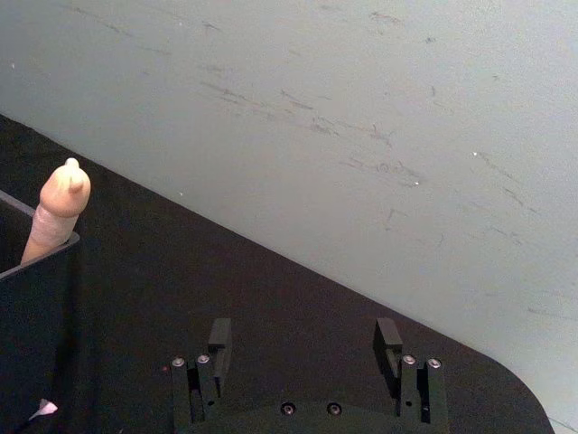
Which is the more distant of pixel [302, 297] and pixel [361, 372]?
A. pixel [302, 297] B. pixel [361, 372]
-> A.
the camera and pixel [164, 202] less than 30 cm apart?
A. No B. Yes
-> A.
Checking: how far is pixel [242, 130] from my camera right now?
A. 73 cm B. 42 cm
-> B.
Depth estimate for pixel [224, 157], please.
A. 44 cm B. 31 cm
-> A.
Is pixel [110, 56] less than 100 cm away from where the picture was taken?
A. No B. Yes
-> B.
